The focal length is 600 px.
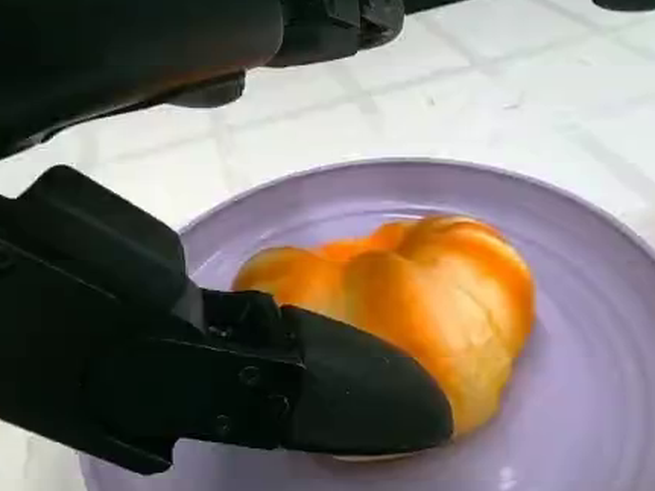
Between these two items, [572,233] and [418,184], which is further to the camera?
[418,184]

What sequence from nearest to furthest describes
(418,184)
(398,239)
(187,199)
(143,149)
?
(398,239), (418,184), (187,199), (143,149)

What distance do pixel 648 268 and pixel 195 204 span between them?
0.213 metres

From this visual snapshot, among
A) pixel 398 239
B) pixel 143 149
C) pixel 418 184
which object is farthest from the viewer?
pixel 143 149

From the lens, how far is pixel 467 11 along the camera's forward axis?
1.554 feet

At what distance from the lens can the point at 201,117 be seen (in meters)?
0.397

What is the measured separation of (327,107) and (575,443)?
0.258 m

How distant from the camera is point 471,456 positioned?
0.187 metres

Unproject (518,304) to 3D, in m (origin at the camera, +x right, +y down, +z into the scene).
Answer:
(0.059, 0.018, 0.190)

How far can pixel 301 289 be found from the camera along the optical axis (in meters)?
0.184

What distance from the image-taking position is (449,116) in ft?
1.155

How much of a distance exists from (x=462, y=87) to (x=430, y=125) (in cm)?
5.0

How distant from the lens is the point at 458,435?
17.8 cm

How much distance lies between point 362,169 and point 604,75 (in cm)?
18.8

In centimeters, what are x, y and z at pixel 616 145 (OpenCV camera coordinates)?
(14.5, -5.1, 30.6)

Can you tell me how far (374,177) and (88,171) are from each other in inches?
7.54

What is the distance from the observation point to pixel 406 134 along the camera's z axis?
34.4cm

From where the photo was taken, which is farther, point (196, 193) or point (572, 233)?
point (196, 193)

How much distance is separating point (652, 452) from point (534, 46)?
0.307 meters

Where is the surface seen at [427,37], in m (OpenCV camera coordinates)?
(0.075, -0.157, 0.446)

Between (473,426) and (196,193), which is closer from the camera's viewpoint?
(473,426)

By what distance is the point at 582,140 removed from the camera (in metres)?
0.314

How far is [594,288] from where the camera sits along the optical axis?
219mm
